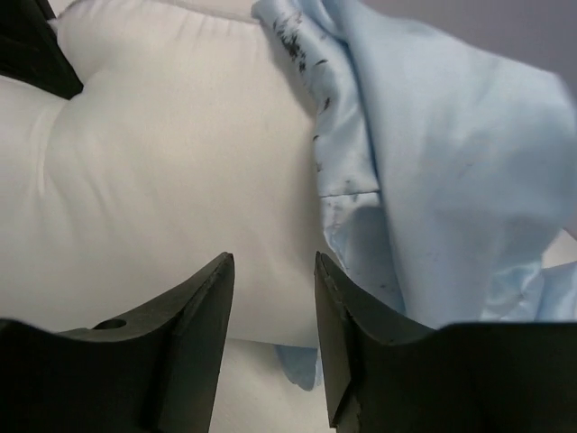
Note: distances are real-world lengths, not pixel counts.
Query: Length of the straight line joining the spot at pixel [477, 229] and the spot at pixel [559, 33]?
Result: 319 millimeters
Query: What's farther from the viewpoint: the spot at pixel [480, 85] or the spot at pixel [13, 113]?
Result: The spot at pixel [13, 113]
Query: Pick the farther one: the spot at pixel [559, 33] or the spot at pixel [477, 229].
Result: The spot at pixel [559, 33]
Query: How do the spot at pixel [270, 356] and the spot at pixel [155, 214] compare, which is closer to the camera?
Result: The spot at pixel [155, 214]
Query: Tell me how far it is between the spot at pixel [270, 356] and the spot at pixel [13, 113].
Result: 318 millimeters
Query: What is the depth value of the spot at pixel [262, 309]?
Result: 231 millimeters
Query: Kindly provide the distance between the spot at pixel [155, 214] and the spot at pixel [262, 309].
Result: 90 millimeters
